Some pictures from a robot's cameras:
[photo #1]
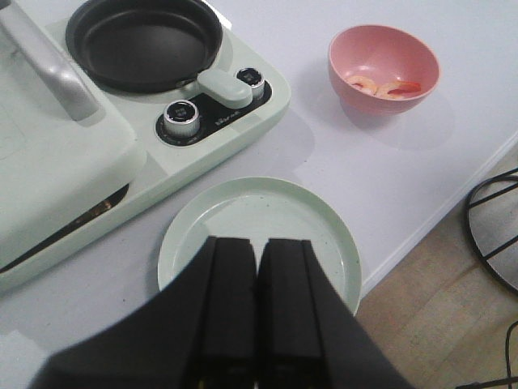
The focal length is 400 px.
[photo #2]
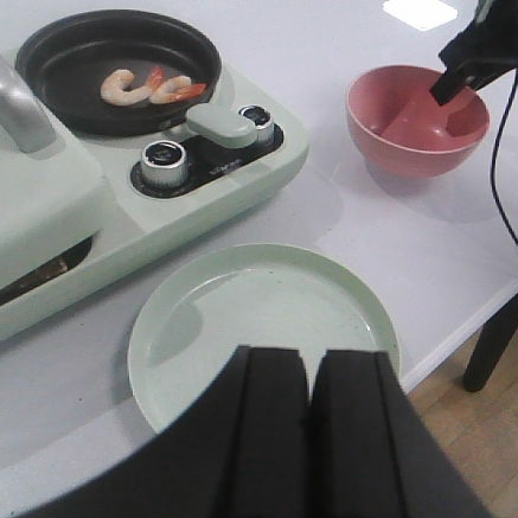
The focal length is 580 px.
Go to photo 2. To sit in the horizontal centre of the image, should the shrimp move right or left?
right
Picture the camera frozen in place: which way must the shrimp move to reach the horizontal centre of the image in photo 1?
left
